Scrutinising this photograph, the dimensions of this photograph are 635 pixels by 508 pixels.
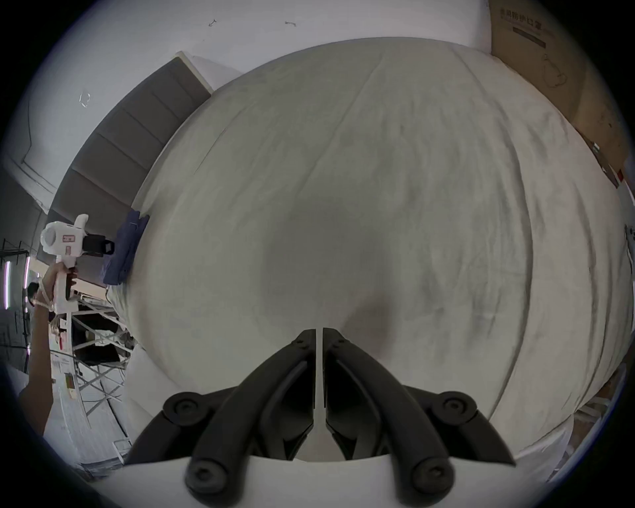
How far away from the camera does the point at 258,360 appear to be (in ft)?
0.459

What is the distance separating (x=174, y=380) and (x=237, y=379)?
0.130 metres

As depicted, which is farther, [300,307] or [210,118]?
[210,118]

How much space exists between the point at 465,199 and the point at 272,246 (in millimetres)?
181

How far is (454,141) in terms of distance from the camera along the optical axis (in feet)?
0.473

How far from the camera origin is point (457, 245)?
11.7 cm

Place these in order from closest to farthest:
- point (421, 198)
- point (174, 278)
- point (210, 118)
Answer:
point (421, 198) → point (174, 278) → point (210, 118)

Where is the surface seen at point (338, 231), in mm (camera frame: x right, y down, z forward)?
(17, -19, 154)

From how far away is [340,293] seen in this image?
13.7 centimetres

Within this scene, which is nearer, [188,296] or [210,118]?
[188,296]

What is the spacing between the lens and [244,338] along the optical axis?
0.151 meters

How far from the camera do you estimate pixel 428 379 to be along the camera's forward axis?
0.312 feet

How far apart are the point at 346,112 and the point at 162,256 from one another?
1.172ft

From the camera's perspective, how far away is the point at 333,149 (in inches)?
7.39

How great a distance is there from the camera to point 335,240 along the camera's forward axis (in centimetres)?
15.2

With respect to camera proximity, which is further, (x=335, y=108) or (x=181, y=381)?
(x=335, y=108)

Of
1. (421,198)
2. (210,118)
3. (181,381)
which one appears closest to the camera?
(421,198)

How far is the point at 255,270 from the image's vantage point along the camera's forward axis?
0.170 meters

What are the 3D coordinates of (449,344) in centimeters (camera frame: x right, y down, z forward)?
(9.1, 6.2, 9.8)

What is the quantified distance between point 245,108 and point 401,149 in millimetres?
392

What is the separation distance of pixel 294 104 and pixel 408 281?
332mm

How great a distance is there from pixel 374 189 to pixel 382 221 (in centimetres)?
3.3

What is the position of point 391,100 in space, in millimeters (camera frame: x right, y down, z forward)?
(104, -218, 194)
